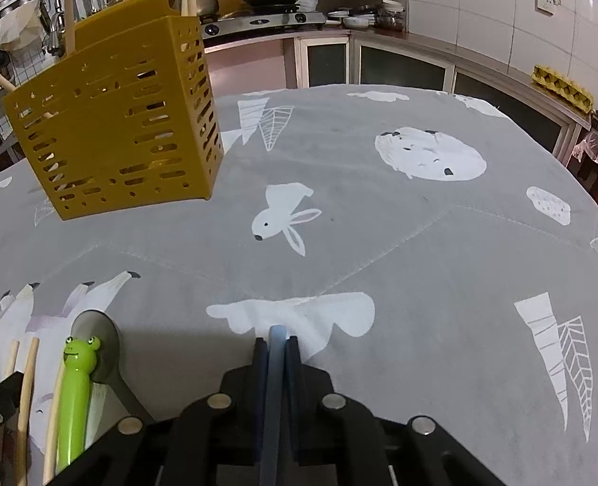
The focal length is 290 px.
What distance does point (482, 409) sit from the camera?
0.317 feet

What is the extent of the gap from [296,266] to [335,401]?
90 millimetres

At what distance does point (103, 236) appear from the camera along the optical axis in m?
0.18

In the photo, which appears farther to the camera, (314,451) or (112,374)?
(112,374)

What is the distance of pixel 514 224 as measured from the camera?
0.581 feet

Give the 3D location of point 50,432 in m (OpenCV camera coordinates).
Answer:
(-0.123, 0.093, 0.081)

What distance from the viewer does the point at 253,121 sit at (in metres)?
0.28

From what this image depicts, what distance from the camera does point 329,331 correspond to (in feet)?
0.42

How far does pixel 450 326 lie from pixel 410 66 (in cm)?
126.6

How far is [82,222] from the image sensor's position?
193 mm

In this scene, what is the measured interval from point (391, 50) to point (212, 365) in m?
1.36

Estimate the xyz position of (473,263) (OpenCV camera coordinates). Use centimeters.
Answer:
(10.6, 1.0, 15.4)

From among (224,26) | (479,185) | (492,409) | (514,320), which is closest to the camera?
(492,409)

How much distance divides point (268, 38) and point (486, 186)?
1.10 m

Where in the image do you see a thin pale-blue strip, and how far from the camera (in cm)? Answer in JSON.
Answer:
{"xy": [271, 432], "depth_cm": 9.7}

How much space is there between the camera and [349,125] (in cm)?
26.9

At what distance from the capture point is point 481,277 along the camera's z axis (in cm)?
14.7

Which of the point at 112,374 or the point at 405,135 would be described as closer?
the point at 112,374
